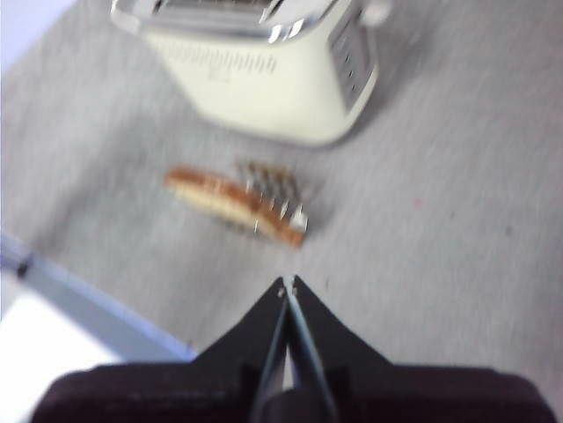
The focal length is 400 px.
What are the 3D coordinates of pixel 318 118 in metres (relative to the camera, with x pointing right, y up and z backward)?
(0.033, 0.102, -0.444)

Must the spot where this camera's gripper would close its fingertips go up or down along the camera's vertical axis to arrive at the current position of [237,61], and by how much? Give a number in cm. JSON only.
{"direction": "up", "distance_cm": 18.2}

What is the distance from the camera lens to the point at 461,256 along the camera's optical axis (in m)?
0.389

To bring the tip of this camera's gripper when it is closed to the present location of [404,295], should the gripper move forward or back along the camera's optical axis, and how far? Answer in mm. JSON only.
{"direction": "forward", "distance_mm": 264}

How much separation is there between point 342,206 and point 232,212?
0.136m

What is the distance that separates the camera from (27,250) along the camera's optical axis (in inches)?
22.34

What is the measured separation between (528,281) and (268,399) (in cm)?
35.7

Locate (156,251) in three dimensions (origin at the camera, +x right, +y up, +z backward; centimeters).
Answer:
(-16.7, -5.2, -50.1)

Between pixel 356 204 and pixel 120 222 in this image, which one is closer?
pixel 356 204

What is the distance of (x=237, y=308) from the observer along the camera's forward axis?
432mm

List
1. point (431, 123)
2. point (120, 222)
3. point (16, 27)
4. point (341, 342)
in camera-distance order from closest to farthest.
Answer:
point (341, 342) → point (431, 123) → point (120, 222) → point (16, 27)

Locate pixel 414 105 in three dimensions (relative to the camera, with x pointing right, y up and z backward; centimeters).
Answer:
(15.6, 12.9, -49.2)

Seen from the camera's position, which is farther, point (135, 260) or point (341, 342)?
point (135, 260)

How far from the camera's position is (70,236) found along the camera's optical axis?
1.824ft

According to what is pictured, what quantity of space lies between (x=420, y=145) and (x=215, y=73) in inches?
9.83

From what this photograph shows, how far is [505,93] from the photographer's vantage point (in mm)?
461

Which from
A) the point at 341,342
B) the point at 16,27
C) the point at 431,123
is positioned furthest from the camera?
the point at 16,27

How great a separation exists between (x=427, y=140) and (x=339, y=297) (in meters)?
0.211

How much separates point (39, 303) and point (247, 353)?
0.544 meters

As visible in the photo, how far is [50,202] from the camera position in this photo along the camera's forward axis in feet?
1.977

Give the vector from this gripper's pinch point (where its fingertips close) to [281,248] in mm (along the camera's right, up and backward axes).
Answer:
(-8, -15, -327)

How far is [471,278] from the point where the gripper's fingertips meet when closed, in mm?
308

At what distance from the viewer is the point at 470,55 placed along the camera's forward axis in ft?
1.650

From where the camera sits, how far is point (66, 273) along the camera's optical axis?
52.7 cm

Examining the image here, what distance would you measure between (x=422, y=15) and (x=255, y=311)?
584 millimetres

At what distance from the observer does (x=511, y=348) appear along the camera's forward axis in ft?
1.116

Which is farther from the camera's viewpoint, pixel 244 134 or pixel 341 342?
pixel 244 134
